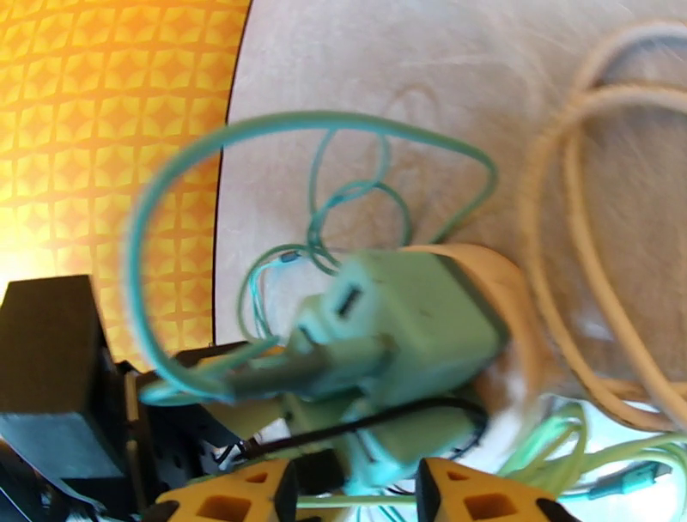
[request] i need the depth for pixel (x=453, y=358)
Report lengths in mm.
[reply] 87mm
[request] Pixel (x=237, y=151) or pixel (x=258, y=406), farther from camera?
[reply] Pixel (x=237, y=151)
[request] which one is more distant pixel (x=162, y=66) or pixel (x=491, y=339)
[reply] Pixel (x=162, y=66)
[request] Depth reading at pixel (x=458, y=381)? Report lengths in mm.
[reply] 102mm
